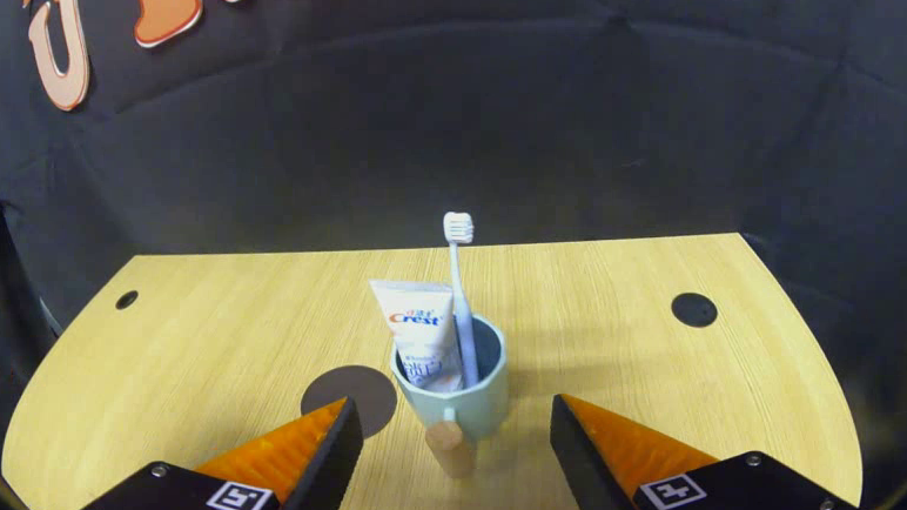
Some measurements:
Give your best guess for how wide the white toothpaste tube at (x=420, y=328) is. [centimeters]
I'd say 3.5 centimeters.

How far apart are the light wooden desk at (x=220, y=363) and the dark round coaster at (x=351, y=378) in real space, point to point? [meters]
Roughly 0.179 meters in a straight line.

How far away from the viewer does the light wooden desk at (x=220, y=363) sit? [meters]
The camera is 0.372 meters from the light wooden desk at (x=220, y=363).

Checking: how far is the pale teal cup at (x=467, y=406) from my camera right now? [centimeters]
That's 22.2 centimeters.

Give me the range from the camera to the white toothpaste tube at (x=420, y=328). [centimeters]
Its depth is about 19.8 centimeters.

